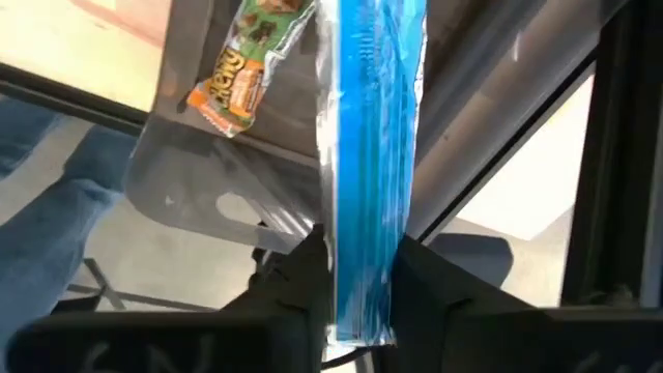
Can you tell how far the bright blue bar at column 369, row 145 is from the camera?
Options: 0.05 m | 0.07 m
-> 0.07 m
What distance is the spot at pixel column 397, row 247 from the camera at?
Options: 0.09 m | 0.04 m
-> 0.09 m
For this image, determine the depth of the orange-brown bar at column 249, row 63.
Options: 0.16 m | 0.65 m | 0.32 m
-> 0.16 m
